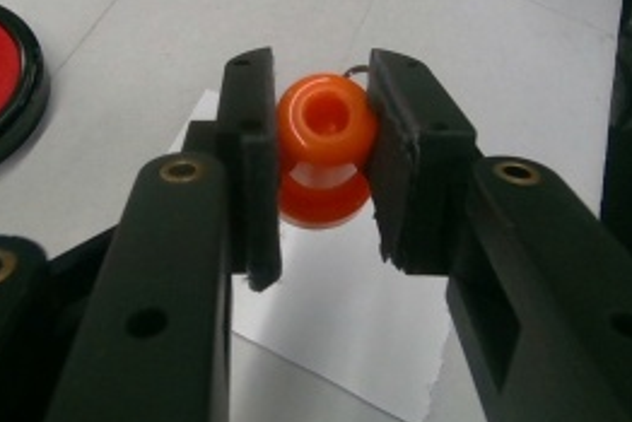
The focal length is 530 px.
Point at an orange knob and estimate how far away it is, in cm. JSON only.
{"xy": [324, 114], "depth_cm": 9.8}
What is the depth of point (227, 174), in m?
0.077
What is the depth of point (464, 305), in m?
0.076
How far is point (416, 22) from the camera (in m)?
0.222
